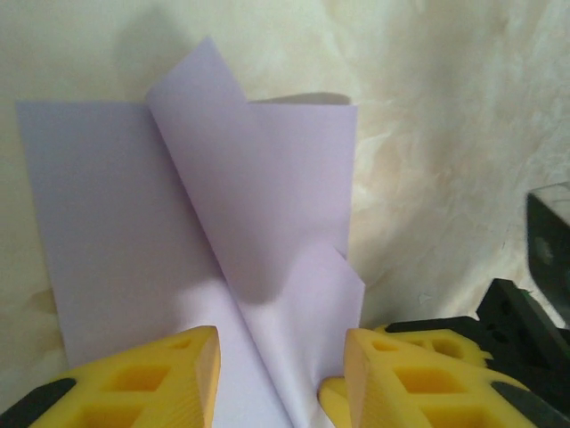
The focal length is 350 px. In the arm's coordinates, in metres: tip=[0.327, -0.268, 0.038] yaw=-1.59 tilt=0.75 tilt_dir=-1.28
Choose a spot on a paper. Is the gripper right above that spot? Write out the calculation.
Paper: at (268, 214)
Spot straight below the gripper: (236, 313)
Offset right in the image ≈ 0.011 m
Offset up in the image ≈ 0.030 m
Image right, in the arm's axes = (cos(yaw), sin(yaw)) = (cos(-1.59), sin(-1.59)) = (-0.019, -1.000)
Image up, in the arm's axes = (-sin(yaw), cos(yaw)) = (1.000, -0.019)
Move = offset right × image right + offset up × image up = 0.011 × (-0.019, -1.000) + 0.030 × (1.000, -0.019) = (0.030, -0.012) m
Target = tip + move = (0.327, -0.268) + (0.030, -0.012) = (0.357, -0.280) m
Length of the move = √(0.030² + (-0.012)²) = 0.032 m
Lined up (within 0.02 m)? 0.032 ≥ 0.02, so no
